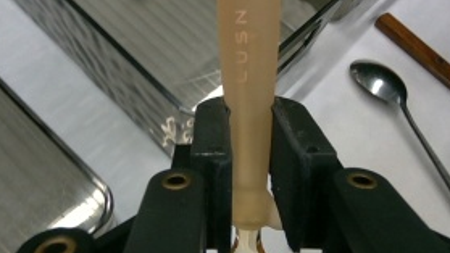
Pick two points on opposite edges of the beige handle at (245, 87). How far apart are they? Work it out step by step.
Physical span ≈ 1.2 cm
Opposite edges: (223, 87), (275, 87)
Apparent span = 275 - 223 = 52 px
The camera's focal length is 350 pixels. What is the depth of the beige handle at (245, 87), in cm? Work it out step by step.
Depth = focal length × physical span / apparent span = 350 × 1.2 / 52 = 8.1 cm
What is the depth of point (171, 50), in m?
0.262
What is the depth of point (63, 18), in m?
0.200
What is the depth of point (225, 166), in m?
0.071
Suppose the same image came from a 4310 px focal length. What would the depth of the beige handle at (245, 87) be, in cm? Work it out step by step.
Depth = focal length × physical span / apparent span = 4310 × 1.2 / 52 = 99.5 cm
